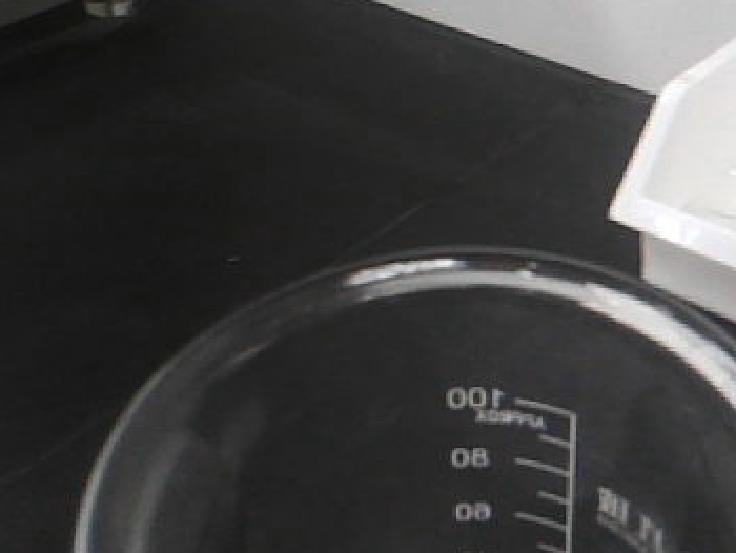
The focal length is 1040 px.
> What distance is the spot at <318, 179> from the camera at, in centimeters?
Approximately 71.8 cm.
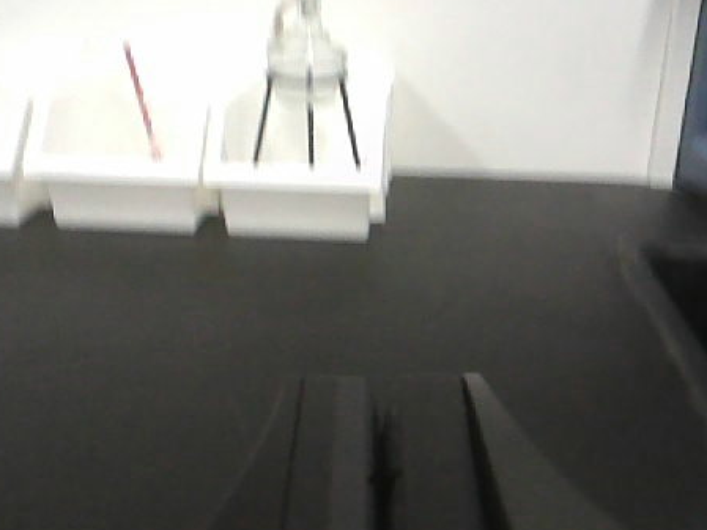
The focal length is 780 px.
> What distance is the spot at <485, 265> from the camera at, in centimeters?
Approximately 67.2 cm.
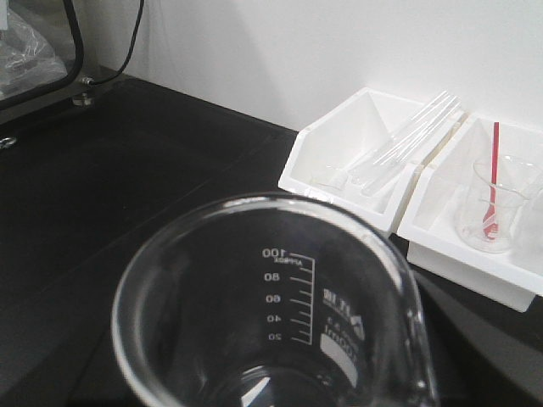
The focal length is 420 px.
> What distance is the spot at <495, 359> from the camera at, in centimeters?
Approximately 7.3 cm.
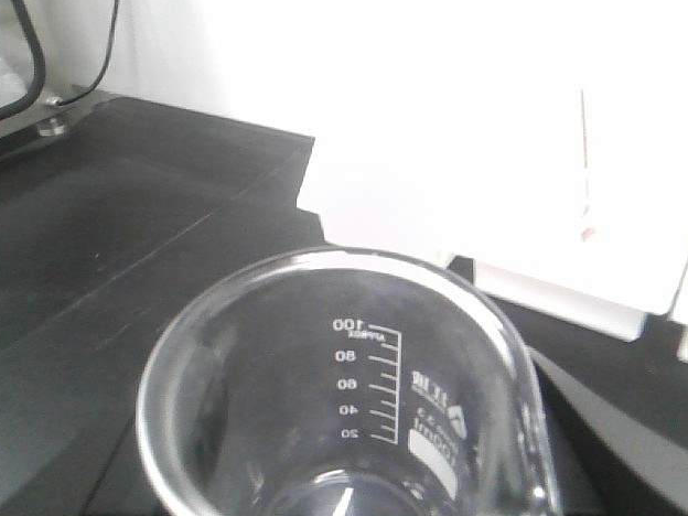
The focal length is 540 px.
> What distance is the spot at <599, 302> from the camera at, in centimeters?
Approximately 43.5 cm.
